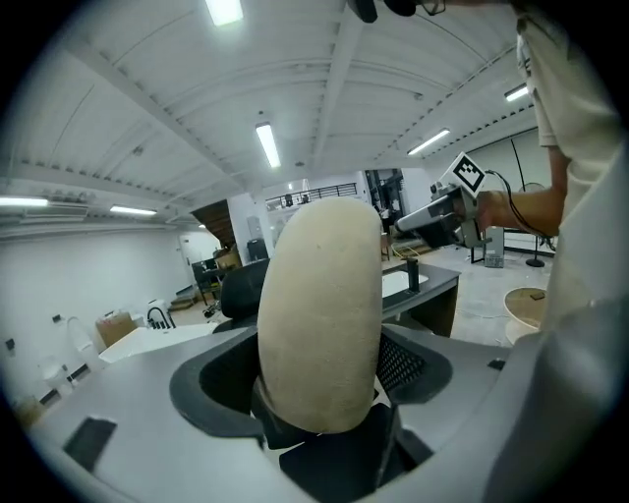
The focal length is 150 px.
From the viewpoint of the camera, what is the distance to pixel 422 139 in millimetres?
2576

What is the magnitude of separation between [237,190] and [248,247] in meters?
1.59

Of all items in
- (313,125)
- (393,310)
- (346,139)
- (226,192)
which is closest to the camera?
(393,310)

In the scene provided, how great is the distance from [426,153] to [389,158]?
123.0 centimetres

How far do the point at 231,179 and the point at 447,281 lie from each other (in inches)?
148.82

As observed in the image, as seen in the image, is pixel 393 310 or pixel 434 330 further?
pixel 434 330

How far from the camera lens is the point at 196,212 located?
3.80 metres

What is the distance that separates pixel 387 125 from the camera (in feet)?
6.97

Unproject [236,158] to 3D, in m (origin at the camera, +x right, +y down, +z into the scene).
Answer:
(-1.506, -1.874, 2.398)

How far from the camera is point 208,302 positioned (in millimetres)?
3418

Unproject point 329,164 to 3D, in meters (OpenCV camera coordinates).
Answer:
(0.420, -2.432, 3.619)

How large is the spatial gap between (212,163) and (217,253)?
8.469 feet

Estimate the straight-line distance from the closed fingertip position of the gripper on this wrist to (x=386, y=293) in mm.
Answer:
837

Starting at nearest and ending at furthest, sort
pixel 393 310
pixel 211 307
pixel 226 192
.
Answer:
pixel 393 310 < pixel 211 307 < pixel 226 192

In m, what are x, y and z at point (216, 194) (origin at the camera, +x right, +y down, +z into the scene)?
(-2.640, -1.659, 3.454)

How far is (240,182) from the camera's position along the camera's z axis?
323.0 centimetres

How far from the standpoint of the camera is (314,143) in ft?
8.38

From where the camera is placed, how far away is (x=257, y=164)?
2875 mm

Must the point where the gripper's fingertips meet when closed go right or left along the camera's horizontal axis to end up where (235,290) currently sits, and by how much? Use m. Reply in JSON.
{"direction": "left", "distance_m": 0.276}

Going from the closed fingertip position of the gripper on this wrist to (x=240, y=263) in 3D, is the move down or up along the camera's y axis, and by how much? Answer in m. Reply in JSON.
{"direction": "down", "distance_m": 0.196}

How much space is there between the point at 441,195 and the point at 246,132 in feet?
8.76

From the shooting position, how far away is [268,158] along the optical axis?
2.21 m

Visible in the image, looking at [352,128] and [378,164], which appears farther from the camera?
[378,164]

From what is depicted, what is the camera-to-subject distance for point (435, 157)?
10.847 ft

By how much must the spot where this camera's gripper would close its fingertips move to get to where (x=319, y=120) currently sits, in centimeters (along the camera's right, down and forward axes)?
(8.4, -217.5, 175.5)

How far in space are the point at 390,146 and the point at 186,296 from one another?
23.164ft

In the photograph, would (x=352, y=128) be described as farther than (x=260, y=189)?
No
